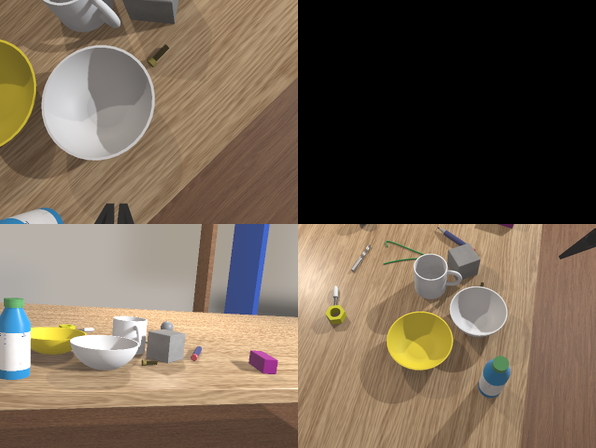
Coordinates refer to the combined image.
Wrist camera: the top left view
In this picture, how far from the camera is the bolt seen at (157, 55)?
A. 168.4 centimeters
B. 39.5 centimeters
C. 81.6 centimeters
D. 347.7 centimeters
B
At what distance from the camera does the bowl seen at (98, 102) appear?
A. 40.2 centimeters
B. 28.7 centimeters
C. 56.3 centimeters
A
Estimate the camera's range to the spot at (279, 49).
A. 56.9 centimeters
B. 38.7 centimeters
B
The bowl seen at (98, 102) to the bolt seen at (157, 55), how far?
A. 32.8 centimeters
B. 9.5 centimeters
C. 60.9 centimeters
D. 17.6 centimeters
B
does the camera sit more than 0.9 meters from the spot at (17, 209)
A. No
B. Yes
A
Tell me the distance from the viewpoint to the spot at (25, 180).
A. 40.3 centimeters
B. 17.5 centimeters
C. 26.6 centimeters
A
